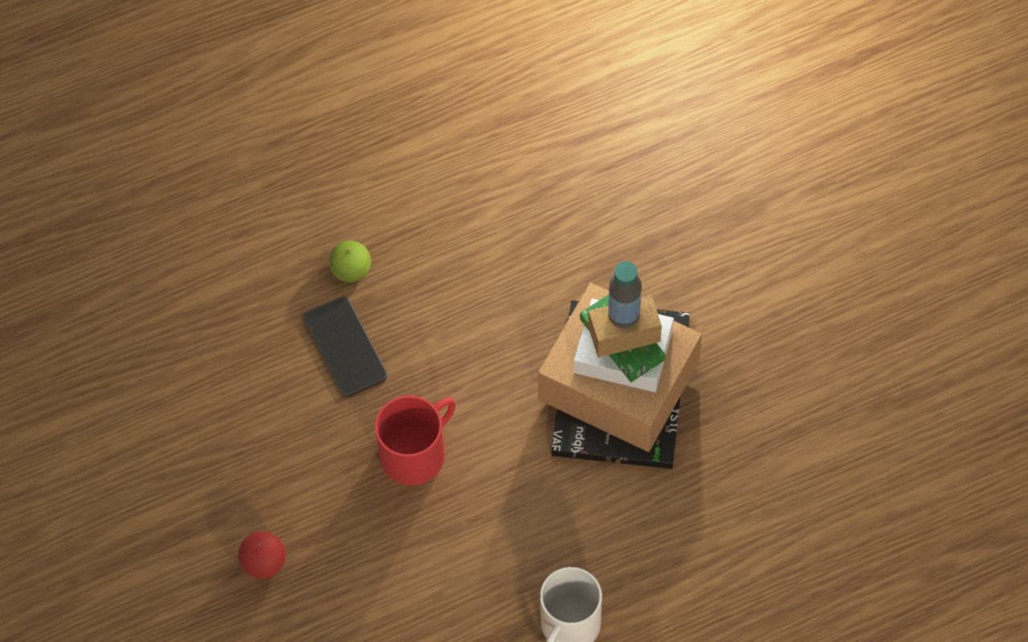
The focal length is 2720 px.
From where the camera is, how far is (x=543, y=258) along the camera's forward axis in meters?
3.92

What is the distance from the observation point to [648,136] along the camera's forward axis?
401.3 cm

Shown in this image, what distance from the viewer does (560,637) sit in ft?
11.87

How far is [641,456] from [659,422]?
59 mm

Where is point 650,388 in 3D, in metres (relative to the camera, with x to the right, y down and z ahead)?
(0.186, 0.091, 3.696)

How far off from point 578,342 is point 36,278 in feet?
2.64

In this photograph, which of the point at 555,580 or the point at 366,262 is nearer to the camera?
the point at 555,580

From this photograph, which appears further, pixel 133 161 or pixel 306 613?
pixel 133 161

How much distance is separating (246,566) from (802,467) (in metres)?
0.78

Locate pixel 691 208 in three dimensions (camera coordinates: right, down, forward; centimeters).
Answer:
(25.9, -16.4, 395.8)

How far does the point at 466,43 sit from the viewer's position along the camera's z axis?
4.09 meters

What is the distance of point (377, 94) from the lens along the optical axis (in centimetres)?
405.3

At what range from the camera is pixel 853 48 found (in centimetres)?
407.5

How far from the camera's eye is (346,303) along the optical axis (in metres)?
3.89

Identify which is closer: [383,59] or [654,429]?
[654,429]

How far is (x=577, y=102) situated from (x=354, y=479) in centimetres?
68.5

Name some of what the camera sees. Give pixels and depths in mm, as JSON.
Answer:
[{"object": "phone", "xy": [345, 347], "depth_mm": 3858}, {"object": "mug", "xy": [412, 438], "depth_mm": 3798}]

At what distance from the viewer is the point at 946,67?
4.06 meters
